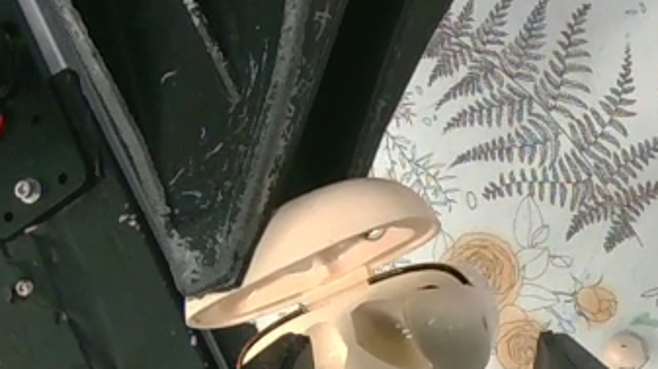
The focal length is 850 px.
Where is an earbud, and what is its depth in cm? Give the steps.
Location: (422, 330)
Opposite edges: (356, 334), (493, 334)
Apparent span = 493 - 356 = 137 px
Physical span ~ 2.6 cm
Depth = focal length * physical span / apparent span = 850 * 2.6 / 137 = 16.1 cm
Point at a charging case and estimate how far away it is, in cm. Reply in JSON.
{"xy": [366, 219], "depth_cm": 14.9}
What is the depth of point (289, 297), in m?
0.166
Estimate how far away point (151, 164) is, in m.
0.158
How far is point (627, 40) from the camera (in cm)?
40.3
